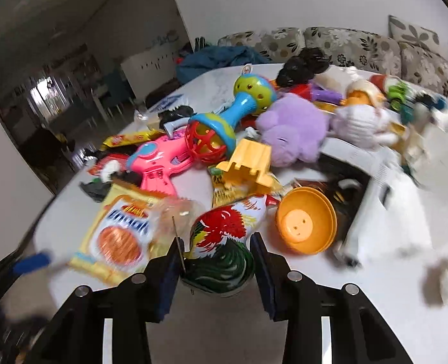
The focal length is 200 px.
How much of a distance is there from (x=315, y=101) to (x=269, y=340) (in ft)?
1.064

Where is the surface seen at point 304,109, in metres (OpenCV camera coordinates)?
(0.081, -0.074, 0.179)

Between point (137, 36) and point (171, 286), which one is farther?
point (137, 36)

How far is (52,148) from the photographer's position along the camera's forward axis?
1886 mm

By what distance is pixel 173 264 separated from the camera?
90mm

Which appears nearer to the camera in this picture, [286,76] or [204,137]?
[204,137]

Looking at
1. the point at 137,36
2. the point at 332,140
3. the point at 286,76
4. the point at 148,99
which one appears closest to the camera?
the point at 332,140

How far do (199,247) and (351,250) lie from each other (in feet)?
0.344

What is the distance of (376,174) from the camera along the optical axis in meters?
0.123

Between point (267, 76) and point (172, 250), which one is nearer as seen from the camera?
point (172, 250)

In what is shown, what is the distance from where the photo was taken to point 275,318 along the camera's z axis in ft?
0.205

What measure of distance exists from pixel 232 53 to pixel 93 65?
4.248 meters

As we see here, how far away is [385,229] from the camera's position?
0.106 m

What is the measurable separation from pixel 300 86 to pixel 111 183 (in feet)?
1.006

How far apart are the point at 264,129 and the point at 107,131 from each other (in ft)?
11.469

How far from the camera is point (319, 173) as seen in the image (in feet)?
0.628

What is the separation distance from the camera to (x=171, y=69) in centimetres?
285.5

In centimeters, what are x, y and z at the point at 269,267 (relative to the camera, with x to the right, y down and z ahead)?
(2.1, 4.0, 8.4)

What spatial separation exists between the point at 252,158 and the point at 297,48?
60.18 inches

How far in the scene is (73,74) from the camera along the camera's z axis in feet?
9.929

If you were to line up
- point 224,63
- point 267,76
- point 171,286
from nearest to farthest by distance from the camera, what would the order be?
1. point 171,286
2. point 267,76
3. point 224,63

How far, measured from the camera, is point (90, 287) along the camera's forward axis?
154 mm

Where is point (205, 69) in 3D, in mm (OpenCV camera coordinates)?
(-127, -817, 1250)
